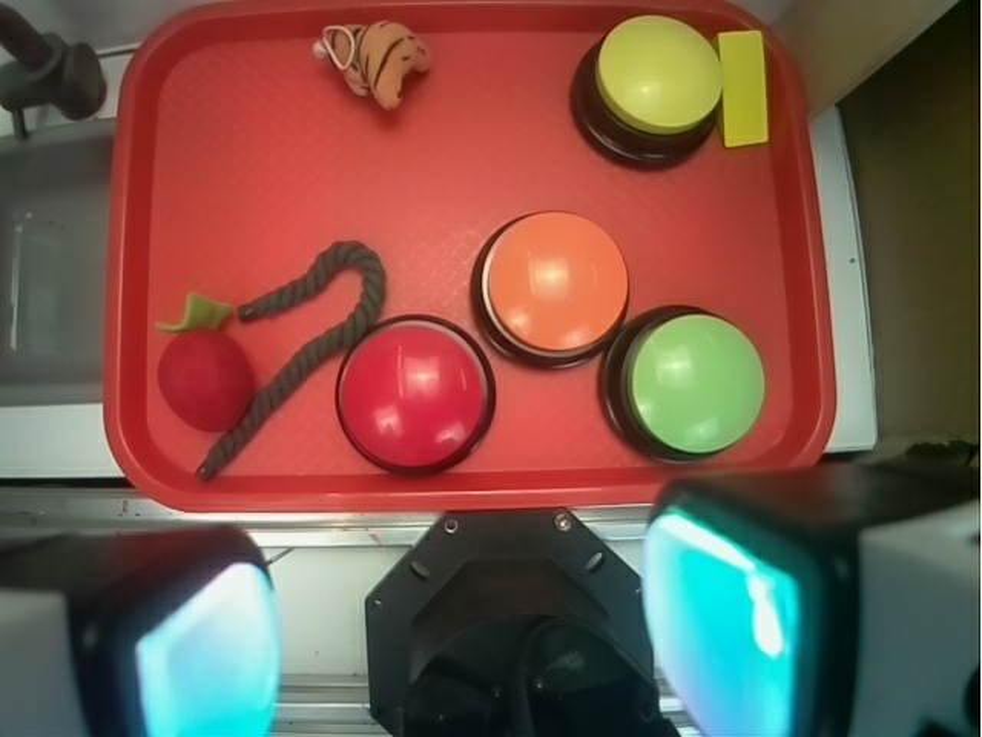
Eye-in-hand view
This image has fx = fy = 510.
<question>How wide must the gripper open to fit around the orange button near (553, 281)? Answer in millimetres. Roughly is fine. Reply in plain English.</question>
<answer>The orange button near (553, 281): about 75 millimetres.</answer>
<question>I need the actual distance from the red tray near (230, 186) to the yellow block near (743, 86), not the on-screen one. Answer in millimetres. Roughly is fine. Reply in plain English.</question>
<answer>Estimated: 312 millimetres.</answer>
